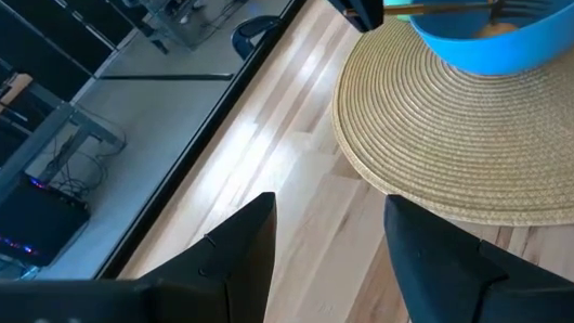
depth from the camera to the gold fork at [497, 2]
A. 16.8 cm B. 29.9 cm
B

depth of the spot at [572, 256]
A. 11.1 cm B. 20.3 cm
B

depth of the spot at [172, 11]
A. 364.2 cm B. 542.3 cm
A

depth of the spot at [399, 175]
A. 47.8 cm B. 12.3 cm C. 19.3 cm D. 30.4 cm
D

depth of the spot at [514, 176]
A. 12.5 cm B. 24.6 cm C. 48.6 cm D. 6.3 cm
B

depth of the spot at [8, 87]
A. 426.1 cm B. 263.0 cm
B

